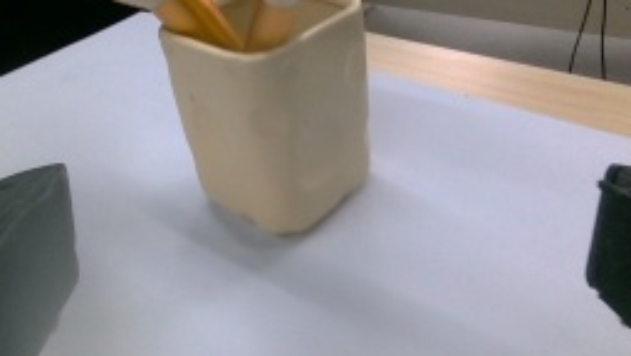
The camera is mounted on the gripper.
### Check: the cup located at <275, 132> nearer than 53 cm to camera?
yes

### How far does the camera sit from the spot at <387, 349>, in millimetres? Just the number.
232

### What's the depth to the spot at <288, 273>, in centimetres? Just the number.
27

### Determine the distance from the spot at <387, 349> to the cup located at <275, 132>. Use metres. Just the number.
0.10

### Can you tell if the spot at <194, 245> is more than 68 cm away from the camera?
no

